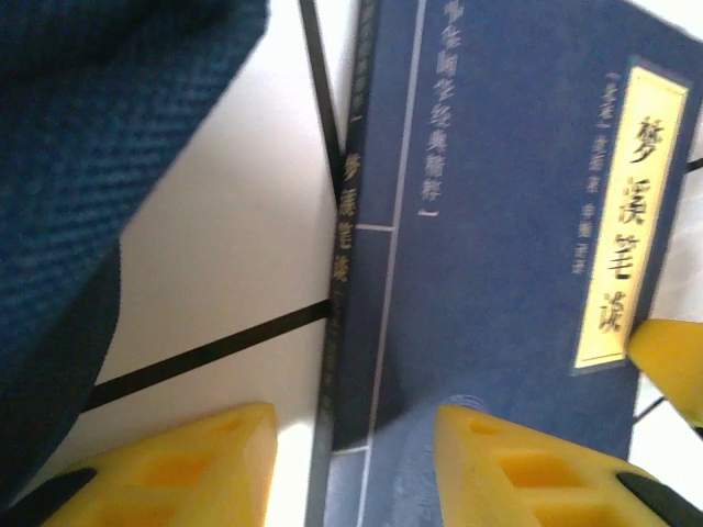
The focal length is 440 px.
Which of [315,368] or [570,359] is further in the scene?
[570,359]

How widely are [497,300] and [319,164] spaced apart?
56 millimetres

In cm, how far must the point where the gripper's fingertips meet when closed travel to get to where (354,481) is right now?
1.4

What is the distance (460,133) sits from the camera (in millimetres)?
94

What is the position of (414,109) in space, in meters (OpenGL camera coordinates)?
(0.013, 0.032, -0.087)

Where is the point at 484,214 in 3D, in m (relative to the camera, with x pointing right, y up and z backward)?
(0.032, 0.012, -0.102)

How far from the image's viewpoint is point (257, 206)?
0.09m

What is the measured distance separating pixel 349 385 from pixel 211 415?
1.12 inches

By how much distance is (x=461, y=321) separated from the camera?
0.339 ft

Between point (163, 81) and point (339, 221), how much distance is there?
0.05 meters

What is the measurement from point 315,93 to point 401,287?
0.04m

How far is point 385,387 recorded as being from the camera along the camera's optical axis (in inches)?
3.75

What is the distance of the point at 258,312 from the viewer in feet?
0.29

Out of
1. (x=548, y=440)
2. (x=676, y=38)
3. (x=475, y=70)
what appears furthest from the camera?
(x=676, y=38)

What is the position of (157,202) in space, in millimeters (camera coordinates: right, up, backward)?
(-33, 11, -76)

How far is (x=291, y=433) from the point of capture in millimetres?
97

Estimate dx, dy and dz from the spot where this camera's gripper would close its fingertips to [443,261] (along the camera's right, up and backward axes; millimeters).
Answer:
(20, 35, -4)

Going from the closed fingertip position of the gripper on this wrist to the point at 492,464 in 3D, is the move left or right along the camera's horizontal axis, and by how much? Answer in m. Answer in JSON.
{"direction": "right", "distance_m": 0.021}

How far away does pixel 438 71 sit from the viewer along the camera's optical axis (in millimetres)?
89

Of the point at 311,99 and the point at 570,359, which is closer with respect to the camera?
the point at 311,99

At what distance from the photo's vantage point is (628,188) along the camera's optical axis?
0.13 meters

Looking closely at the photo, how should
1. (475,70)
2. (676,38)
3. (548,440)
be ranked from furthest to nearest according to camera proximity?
(676,38) → (475,70) → (548,440)

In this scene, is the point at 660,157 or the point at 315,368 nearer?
the point at 315,368

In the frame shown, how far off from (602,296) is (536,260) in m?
0.04

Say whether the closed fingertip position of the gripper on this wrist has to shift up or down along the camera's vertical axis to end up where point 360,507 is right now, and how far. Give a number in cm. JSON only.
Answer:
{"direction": "down", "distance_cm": 2.2}

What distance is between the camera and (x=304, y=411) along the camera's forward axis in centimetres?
9.8

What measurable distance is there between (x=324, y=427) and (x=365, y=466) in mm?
13
